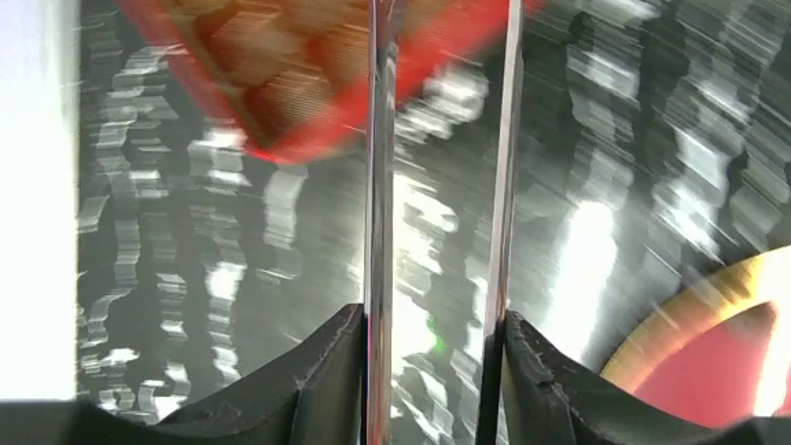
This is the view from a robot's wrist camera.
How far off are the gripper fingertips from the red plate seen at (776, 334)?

Something like 27.1 cm.

